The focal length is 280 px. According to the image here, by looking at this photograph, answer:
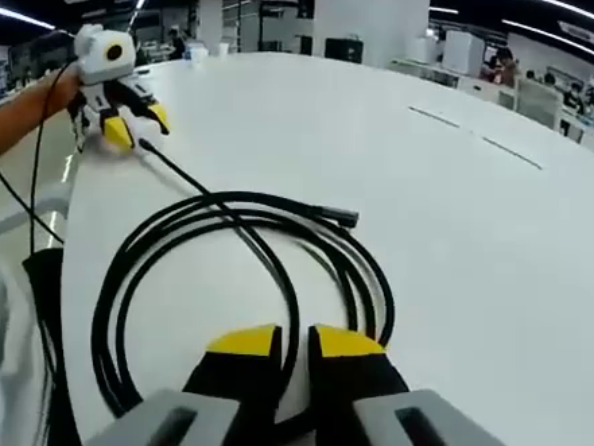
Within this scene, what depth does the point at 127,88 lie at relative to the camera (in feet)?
1.012

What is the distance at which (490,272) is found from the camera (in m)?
0.166

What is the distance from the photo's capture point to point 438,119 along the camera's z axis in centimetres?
48.7

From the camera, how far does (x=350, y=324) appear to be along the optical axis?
137 mm

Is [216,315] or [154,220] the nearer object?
[216,315]

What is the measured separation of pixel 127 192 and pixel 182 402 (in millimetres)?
228

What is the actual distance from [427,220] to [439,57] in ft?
10.151

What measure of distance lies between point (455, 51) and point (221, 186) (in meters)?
2.714

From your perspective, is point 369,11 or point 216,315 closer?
point 216,315

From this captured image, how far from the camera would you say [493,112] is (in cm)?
67.8

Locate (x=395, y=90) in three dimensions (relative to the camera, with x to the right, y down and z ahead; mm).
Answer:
(278, -367, 702)

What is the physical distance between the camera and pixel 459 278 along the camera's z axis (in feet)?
0.536

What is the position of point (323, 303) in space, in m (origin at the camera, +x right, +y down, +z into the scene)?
(0.015, 0.044, 0.150)

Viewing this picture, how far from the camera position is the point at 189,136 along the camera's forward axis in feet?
1.125

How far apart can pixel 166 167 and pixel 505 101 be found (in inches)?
98.54

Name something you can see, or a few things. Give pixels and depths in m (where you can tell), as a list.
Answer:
- coiled black Type-C cable [239, 266]
- white tabletop [481, 239]: 0.196 m

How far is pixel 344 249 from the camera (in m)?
0.185

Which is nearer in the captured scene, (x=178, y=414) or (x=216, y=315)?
(x=178, y=414)
